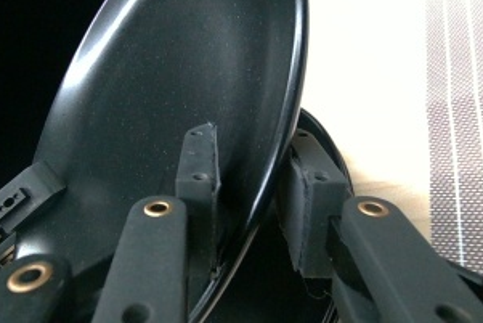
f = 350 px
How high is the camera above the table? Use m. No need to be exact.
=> 0.20
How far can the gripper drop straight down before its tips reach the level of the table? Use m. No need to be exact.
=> 0.12
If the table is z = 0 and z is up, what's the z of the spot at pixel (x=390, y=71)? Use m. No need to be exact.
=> 0.00
